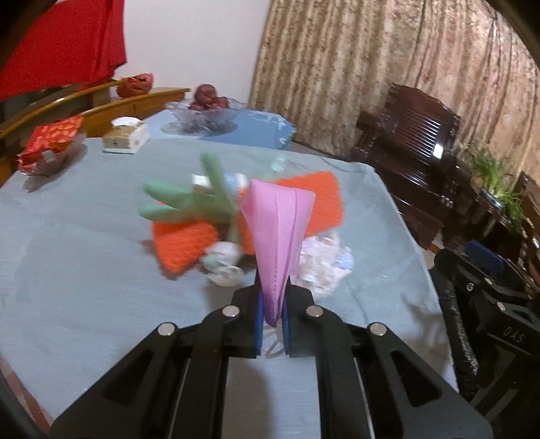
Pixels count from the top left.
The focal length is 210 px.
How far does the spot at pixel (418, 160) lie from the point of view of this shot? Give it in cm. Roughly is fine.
137cm
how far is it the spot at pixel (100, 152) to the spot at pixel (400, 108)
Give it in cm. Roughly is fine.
198cm
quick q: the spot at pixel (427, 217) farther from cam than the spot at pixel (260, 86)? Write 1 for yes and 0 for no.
0
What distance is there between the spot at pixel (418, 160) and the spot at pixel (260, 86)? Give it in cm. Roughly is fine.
193cm
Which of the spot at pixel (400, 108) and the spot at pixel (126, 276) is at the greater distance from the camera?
The spot at pixel (400, 108)
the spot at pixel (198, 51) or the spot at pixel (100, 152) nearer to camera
The spot at pixel (100, 152)
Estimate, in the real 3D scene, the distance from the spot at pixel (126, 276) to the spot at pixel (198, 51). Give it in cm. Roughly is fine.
200cm
